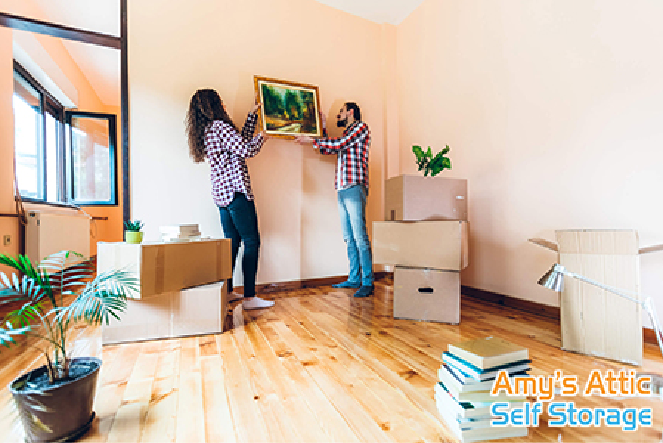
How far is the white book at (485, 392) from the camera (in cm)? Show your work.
Edges: (438, 368), (523, 400)
Real size: about 22.7 cm
Apparent size = sqrt((523 - 438)^2 + (400 - 368)^2) = 91 px
Focal length: about 330 px
Distance from the camera = focal length * real size / apparent size = 330 * 22.7 / 91 = 82.3 cm
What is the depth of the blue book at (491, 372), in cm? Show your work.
Edges: (441, 359), (529, 367)
Real size: about 22.9 cm
Apparent size = sqrt((529 - 441)^2 + (367 - 359)^2) = 88 px
Distance from the camera = focal length * real size / apparent size = 330 * 22.9 / 88 = 85.9 cm
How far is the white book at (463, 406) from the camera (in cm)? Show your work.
Edges: (435, 394), (490, 415)
Real size: about 15.0 cm
Apparent size = sqrt((490 - 435)^2 + (415 - 394)^2) = 59 px
Distance from the camera = focal length * real size / apparent size = 330 * 15.0 / 59 = 83.9 cm
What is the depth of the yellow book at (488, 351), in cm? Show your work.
Edges: (448, 346), (528, 359)
Real size: about 21.4 cm
Apparent size = sqrt((528 - 448)^2 + (359 - 346)^2) = 81 px
Distance from the camera = focal length * real size / apparent size = 330 * 21.4 / 81 = 87.2 cm
